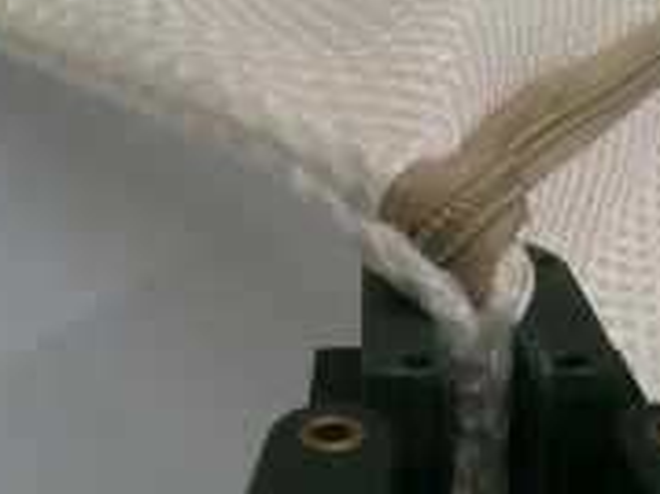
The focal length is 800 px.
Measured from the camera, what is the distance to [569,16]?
0.152m

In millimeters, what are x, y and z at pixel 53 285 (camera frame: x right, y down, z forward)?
(-48, 7, 143)

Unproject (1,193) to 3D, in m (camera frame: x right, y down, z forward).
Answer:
(-0.060, -0.010, 0.150)

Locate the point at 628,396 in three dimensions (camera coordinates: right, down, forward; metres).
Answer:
(0.027, 0.014, 0.072)

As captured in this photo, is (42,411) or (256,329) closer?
(42,411)

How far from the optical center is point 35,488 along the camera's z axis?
12.3 centimetres

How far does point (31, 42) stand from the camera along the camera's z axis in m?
0.106

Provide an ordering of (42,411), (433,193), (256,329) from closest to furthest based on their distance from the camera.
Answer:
(433,193) → (42,411) → (256,329)

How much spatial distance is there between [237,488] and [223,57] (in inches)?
2.83

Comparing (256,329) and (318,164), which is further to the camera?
(256,329)

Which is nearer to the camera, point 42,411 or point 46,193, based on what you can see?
point 42,411

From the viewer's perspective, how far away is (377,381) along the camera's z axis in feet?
0.247

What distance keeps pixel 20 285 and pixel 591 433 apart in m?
0.104

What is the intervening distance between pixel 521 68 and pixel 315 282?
0.058m

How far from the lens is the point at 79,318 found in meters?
0.141

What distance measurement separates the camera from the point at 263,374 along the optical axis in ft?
0.477

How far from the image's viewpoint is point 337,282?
163 mm

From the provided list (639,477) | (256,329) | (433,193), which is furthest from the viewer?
(256,329)

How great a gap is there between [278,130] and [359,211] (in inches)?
0.53

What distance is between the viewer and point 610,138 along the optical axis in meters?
0.147

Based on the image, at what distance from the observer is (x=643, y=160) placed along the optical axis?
151 mm
